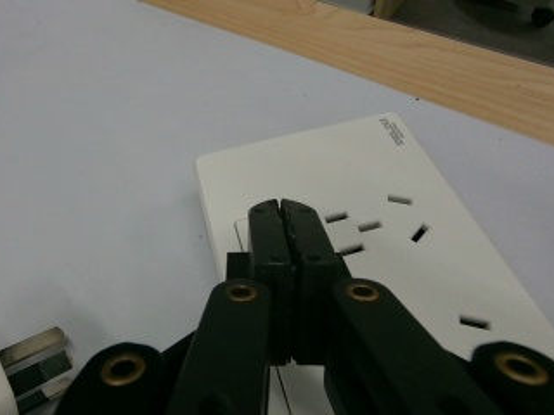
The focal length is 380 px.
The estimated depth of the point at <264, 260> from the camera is 0.077m.
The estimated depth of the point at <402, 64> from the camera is 0.250m.
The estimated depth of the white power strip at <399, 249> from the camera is 0.122m.
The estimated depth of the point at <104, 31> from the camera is 0.237m.
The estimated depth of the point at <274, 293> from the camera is 0.076m.
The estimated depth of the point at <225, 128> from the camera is 0.186m.
